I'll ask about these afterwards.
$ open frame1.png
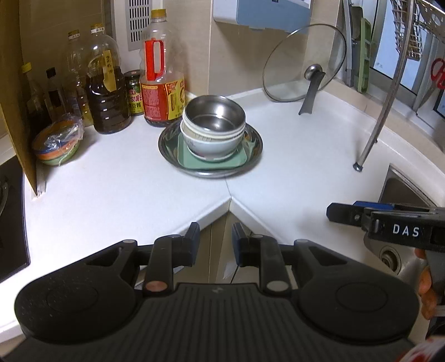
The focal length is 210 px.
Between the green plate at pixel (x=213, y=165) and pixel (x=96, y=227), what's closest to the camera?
pixel (x=96, y=227)
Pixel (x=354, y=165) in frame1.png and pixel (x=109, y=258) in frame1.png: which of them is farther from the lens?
pixel (x=354, y=165) in frame1.png
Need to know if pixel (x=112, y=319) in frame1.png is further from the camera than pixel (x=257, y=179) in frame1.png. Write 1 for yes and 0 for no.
0
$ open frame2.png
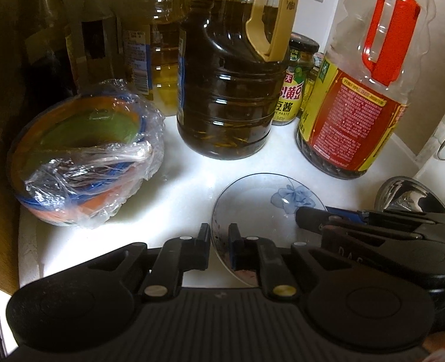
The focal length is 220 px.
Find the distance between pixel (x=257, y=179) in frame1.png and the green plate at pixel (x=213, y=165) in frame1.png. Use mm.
86
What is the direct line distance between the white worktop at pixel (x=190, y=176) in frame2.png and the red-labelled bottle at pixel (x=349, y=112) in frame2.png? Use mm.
172
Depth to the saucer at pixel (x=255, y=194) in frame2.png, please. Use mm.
199
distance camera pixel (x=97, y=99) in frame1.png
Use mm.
418
